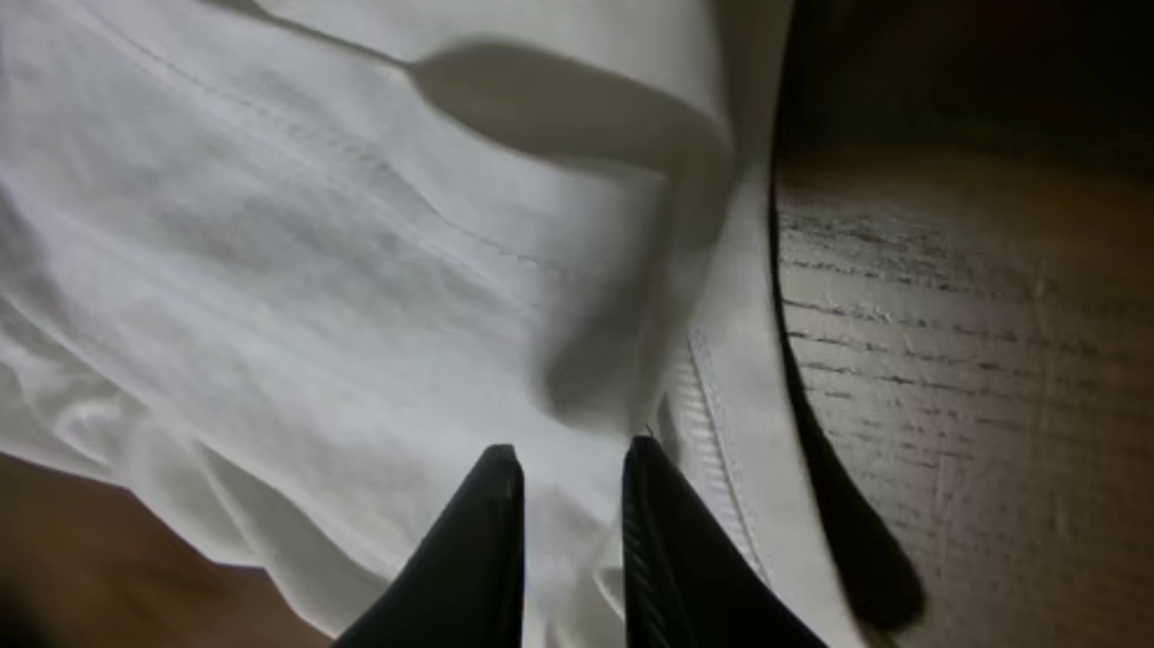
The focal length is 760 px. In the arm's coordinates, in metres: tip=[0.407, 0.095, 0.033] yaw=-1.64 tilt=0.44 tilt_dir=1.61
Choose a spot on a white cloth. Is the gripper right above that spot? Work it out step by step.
White cloth: pixel (356, 97)
Where the gripper would land: (654, 354)
Error right in the image ≈ -0.056 m
Error up in the image ≈ 0.035 m
Image right, in the arm's axes = (cos(yaw), sin(yaw)) = (cos(-1.64), sin(-1.64)) = (-0.069, -0.998)
Image up, in the arm's axes = (-sin(yaw), cos(yaw)) = (0.998, -0.069)
Move = error right × image right + error up × image up = -0.056 × (-0.069, -0.998) + 0.035 × (0.998, -0.069) = (0.039, 0.053) m
Goal = tip + move = (0.407, 0.095) + (0.039, 0.053) = (0.446, 0.148) m
Length of the move = √(0.039² + 0.053²) = 0.066 m
Lined up (within 0.02 m)? 0.066 ≥ 0.02, so no
